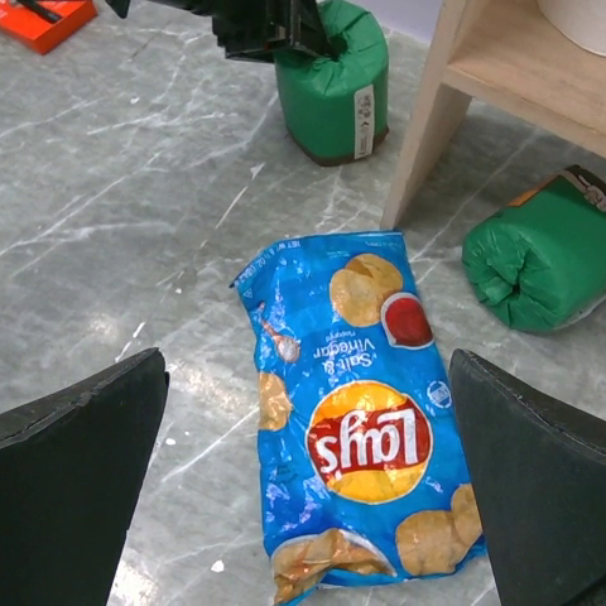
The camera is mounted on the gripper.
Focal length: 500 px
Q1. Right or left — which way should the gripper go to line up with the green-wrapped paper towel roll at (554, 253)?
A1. right

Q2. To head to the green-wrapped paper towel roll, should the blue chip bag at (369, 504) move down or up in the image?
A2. up

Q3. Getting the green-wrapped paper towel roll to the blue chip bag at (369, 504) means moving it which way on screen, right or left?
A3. left

